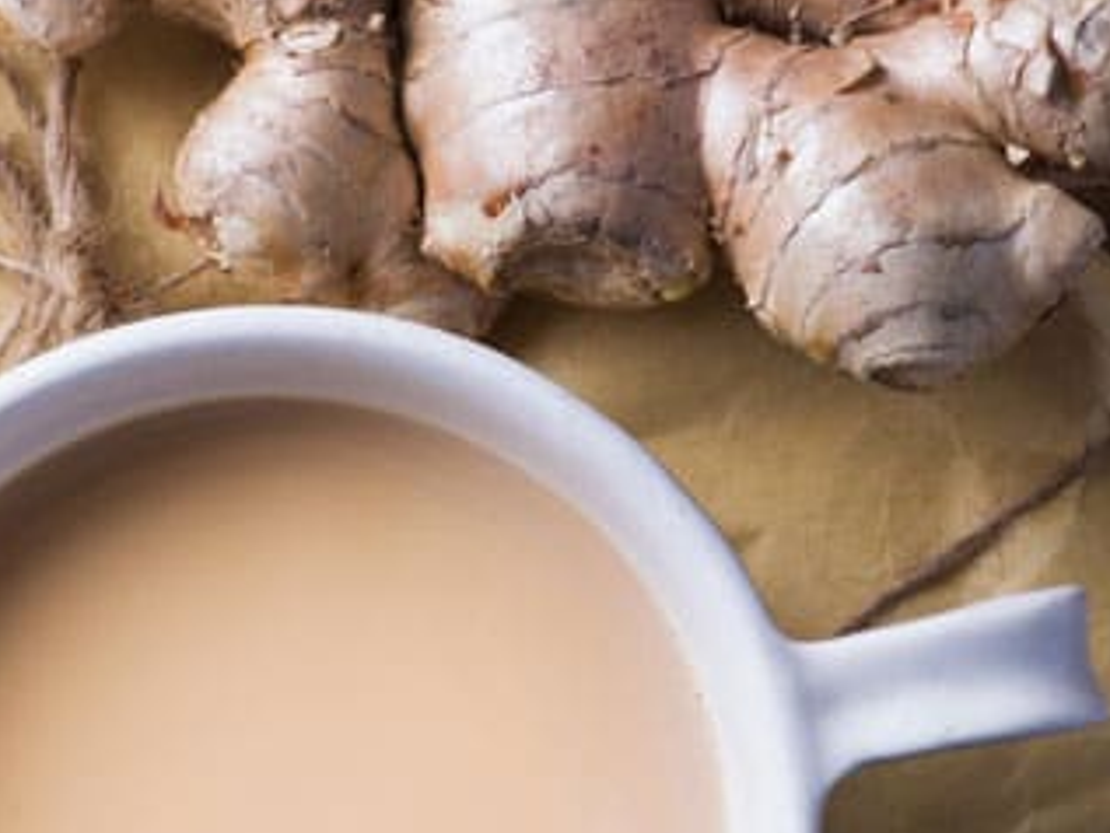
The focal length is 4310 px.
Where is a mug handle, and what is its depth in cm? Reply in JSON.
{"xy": [950, 680], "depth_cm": 37.0}
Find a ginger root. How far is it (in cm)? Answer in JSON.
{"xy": [614, 40], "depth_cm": 41.1}
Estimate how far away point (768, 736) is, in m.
0.38
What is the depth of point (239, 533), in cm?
39.5
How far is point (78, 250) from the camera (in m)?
0.42
